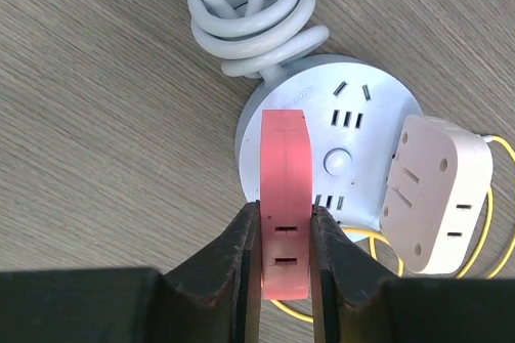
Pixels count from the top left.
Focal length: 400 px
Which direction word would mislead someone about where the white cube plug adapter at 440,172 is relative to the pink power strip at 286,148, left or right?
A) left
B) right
A

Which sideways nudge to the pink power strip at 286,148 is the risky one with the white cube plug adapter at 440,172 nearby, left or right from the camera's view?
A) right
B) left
A

